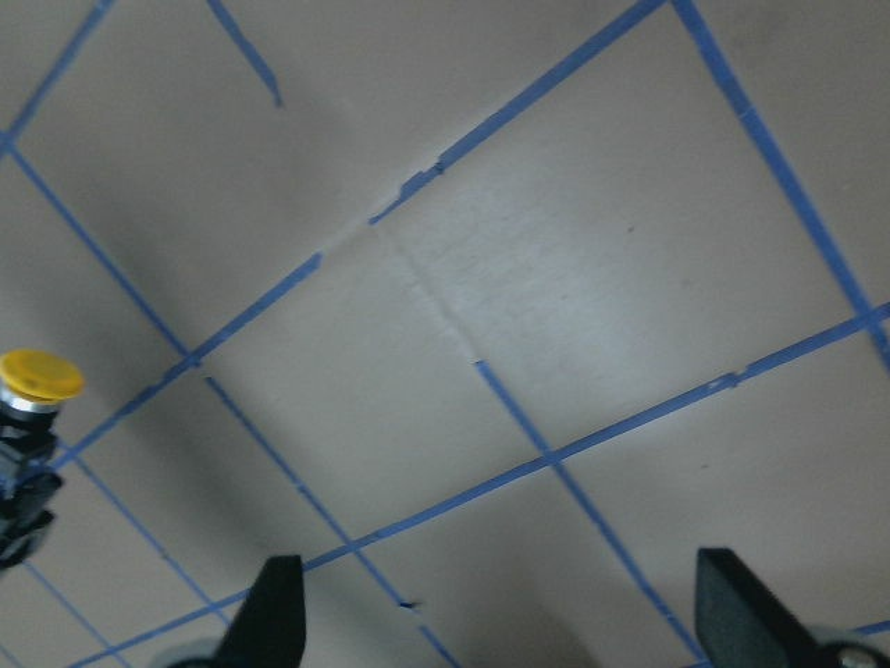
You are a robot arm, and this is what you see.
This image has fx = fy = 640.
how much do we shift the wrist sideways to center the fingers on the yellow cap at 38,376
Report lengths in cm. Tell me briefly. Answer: Approximately 30.5 cm left.
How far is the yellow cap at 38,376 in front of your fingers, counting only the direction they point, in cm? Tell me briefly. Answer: About 29.9 cm.
